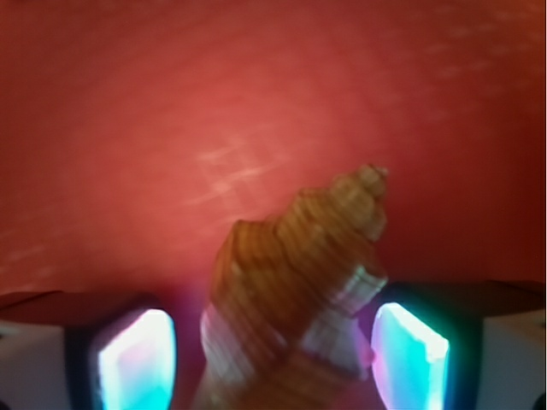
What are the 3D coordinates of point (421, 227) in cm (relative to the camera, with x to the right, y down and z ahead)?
(4.2, 0.5, 7.1)

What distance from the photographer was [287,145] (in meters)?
0.076

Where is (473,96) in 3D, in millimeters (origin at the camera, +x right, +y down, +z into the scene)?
(56, -30, 70)

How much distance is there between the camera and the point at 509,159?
68 millimetres

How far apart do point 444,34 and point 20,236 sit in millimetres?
140

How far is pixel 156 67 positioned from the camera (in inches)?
3.16

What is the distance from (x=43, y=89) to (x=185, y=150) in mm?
54

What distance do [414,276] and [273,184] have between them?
4.4 cm

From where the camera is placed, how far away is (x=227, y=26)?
78mm

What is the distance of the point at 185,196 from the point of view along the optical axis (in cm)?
7.9

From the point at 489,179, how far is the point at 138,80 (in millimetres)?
101

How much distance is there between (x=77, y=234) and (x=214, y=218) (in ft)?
0.143

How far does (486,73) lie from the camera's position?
6.9cm

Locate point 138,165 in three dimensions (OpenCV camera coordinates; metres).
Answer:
(-0.035, -0.013, 0.081)

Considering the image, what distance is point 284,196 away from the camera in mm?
76

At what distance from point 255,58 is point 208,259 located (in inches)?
2.25

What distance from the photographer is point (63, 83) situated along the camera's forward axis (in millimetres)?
84

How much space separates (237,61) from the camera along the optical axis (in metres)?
0.078
